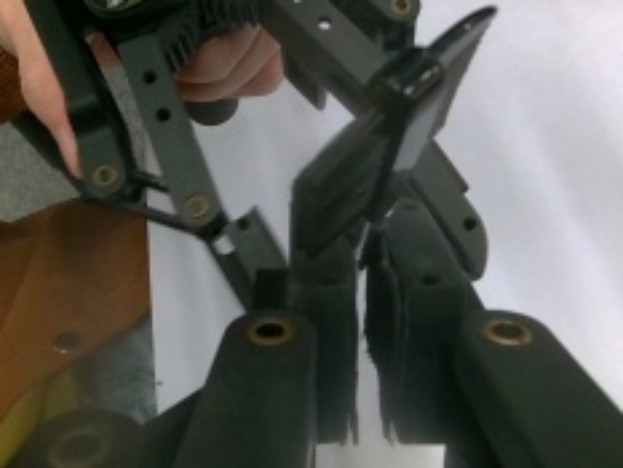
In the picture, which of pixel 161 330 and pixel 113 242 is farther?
pixel 113 242

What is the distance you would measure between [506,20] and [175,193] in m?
0.222

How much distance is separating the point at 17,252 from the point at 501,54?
1.142 feet

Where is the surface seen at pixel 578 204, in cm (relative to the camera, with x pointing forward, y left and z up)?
(24.6, -11.3, 1.3)

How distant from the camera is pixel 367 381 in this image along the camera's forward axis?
0.804 ft

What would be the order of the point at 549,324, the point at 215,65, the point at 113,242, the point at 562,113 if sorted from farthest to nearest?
the point at 113,242, the point at 562,113, the point at 549,324, the point at 215,65

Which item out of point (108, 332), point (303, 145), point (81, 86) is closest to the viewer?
point (81, 86)

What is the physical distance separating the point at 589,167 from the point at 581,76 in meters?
0.047

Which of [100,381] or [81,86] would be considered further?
[100,381]

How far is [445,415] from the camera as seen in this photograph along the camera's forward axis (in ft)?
0.259

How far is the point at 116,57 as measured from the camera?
0.150 metres

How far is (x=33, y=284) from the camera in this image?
0.358 meters

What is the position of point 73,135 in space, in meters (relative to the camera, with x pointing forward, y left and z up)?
(0.143, 0.059, 0.025)

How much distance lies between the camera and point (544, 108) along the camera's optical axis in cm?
26.5

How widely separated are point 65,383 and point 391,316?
288 mm

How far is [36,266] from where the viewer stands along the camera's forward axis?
0.375 meters

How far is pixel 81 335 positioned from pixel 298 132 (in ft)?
0.562

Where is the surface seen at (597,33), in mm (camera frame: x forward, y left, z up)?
(271, -135, 95)

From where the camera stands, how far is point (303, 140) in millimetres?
290

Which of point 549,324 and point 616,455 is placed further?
point 549,324

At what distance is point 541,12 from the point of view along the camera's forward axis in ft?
0.927

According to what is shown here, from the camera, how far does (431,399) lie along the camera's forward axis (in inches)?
3.14

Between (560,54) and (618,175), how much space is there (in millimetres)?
66
